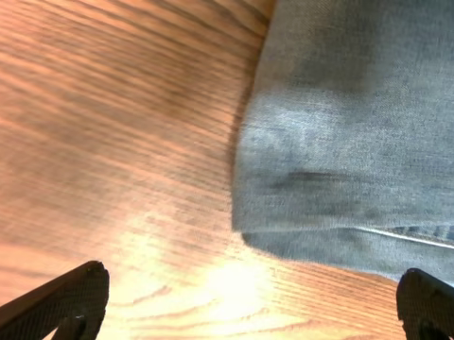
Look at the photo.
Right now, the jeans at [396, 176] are 4.2 inches from the gripper tips.
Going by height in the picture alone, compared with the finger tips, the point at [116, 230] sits higher.
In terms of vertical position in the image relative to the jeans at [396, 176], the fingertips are further down.
